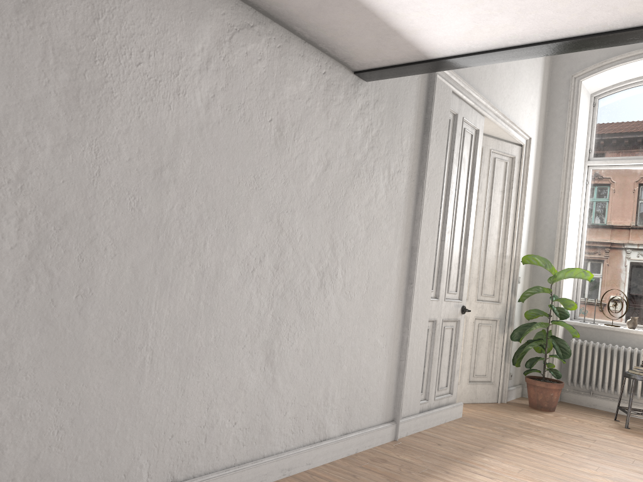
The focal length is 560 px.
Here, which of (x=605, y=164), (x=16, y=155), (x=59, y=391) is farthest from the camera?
(x=605, y=164)

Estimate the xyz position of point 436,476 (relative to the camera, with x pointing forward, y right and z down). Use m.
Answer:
(3.47, 0.71, 1.44)

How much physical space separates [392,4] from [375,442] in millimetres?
2854

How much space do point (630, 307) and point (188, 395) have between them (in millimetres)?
5630

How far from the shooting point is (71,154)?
2102 millimetres

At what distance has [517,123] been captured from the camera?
19.4ft

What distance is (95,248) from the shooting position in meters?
2.20

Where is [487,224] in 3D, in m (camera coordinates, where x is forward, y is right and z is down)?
(5.90, 1.76, -0.22)

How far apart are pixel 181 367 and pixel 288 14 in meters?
1.81

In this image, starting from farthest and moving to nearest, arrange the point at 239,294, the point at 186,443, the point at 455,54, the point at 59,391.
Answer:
the point at 455,54 → the point at 239,294 → the point at 186,443 → the point at 59,391

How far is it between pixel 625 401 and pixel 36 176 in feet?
20.6

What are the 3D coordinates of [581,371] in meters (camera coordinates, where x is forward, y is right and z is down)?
(6.25, 2.92, 1.42)

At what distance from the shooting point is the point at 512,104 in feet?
18.9

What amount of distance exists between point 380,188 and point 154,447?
220cm

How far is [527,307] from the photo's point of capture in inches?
259

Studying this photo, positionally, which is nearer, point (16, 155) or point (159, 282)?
point (16, 155)

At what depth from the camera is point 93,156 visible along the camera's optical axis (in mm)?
2172

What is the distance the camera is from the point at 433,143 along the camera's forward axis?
4428mm

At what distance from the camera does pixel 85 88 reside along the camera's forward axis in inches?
83.9

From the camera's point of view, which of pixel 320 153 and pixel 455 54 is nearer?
pixel 455 54

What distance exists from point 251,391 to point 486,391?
371 centimetres

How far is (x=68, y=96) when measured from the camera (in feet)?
6.83
